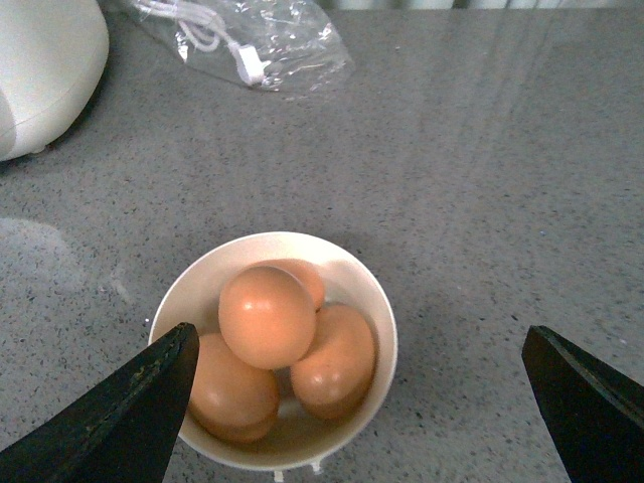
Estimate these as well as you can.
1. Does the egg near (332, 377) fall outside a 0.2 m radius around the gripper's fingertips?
nope
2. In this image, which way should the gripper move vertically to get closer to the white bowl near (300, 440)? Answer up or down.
down
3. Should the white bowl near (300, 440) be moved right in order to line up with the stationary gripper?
yep
